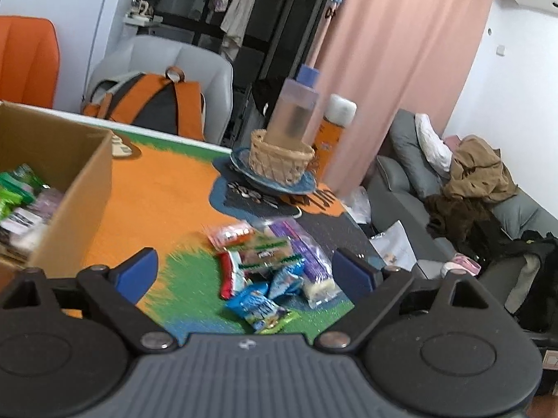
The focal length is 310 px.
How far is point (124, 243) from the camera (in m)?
0.30
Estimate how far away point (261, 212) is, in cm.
45.5
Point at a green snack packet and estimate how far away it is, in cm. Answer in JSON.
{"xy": [23, 182], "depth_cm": 25.7}
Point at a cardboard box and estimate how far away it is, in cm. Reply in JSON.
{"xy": [68, 154], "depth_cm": 29.1}
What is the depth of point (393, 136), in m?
2.02
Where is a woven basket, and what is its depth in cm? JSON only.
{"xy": [281, 165], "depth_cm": 48.9}
